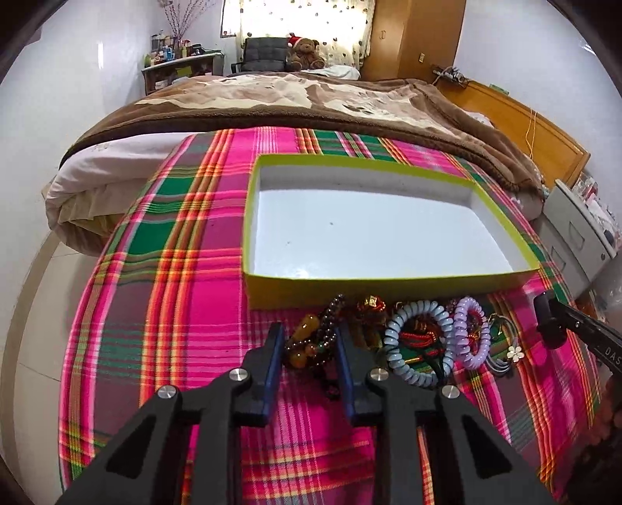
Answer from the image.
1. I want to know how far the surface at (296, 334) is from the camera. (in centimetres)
11.3 cm
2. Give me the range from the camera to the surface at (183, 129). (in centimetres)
41.3 cm
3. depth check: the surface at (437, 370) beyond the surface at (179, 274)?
nope
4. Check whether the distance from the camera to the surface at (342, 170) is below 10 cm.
nope
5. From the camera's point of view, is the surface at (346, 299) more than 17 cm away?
nope
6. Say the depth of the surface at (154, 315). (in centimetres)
12.9 cm
